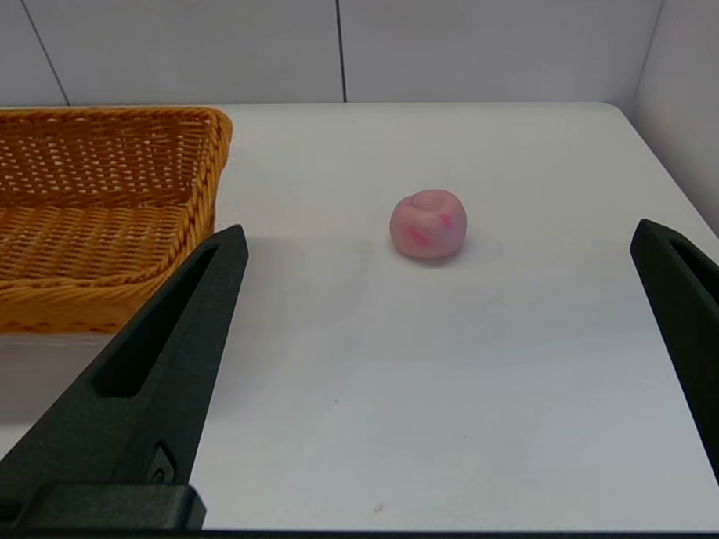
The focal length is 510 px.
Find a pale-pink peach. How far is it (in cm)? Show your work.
Position in the image: (427, 216)
Opposite edges: (390, 224), (466, 224)
Size in the image = 466 - 390 = 76 px
Physical size ≈ 6.1 cm
Depth = focal length * physical size / size in the image = 510 * 6.1 / 76 = 40.9 cm
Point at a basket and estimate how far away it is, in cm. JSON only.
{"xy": [51, 200], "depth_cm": 45.9}
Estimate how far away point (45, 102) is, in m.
0.695
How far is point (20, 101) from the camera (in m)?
0.695
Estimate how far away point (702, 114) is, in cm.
50.5
